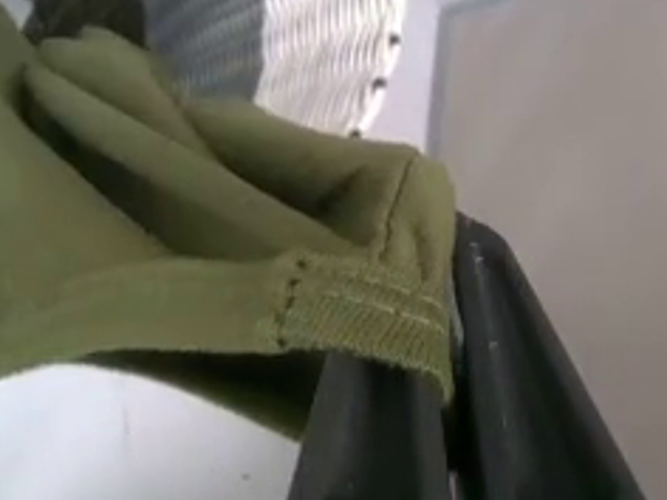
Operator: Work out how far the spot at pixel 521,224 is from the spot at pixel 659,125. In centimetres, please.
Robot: 20.9
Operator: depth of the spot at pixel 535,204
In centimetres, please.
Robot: 118.1
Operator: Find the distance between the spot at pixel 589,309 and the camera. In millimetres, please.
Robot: 1076
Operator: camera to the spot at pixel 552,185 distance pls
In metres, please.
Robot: 1.176
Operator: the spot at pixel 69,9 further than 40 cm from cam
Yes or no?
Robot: yes
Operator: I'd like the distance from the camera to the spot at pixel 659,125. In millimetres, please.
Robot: 1104
